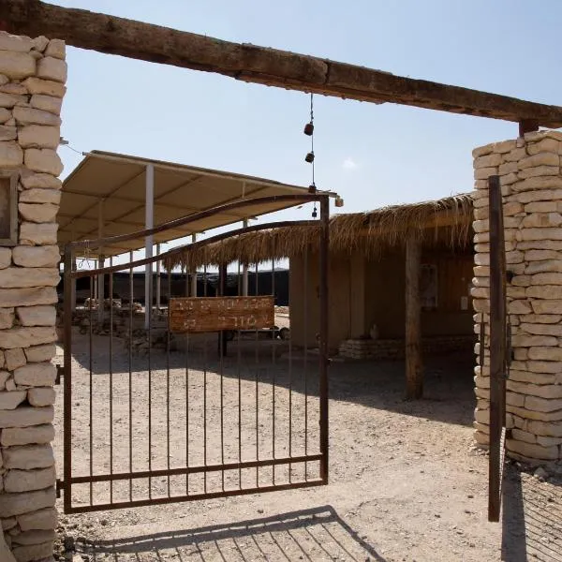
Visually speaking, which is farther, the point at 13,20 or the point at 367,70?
the point at 367,70

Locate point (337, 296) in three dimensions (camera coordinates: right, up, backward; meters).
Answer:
(1.18, -0.32, -11.80)

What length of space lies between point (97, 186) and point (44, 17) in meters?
11.1

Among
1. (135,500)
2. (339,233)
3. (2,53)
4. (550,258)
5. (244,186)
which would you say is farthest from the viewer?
(244,186)

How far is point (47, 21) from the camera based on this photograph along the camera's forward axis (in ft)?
11.3

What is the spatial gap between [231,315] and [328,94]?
1913 millimetres

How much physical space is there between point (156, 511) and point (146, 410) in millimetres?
3156

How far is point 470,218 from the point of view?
22.5 ft

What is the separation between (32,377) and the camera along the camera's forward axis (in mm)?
3043

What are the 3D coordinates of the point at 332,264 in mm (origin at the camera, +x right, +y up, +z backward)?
(1058, 340, -11766)

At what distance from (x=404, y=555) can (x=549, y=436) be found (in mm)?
2160

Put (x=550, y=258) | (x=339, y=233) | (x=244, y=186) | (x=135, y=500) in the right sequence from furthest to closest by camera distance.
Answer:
(x=244, y=186) > (x=339, y=233) > (x=550, y=258) > (x=135, y=500)

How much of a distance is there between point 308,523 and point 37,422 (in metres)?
1.82

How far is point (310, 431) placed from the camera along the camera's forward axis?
612 cm

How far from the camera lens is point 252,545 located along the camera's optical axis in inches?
134

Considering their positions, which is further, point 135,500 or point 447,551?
point 135,500

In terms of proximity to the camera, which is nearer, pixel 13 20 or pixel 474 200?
pixel 13 20

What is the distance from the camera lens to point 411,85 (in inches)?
182

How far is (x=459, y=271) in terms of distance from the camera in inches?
482

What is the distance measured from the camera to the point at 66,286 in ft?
11.2

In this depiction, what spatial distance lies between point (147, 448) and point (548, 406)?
11.9ft

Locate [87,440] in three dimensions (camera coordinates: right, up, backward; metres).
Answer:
(-1.90, -1.57, -5.57)

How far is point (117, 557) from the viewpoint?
3.24 meters
